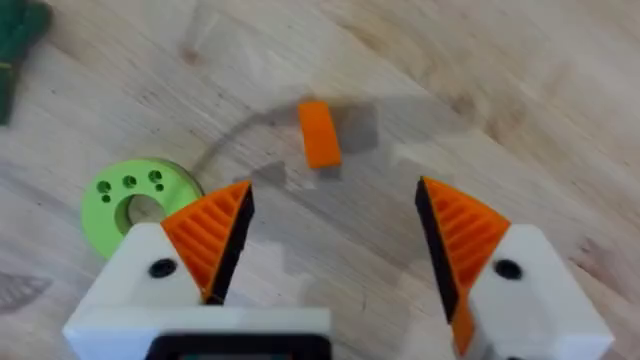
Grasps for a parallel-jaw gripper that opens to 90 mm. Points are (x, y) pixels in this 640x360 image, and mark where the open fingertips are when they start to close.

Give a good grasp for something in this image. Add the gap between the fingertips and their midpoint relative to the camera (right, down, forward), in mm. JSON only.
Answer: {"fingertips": [[285, 136], [348, 126]], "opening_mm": 42, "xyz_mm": [-4, -28, 240]}

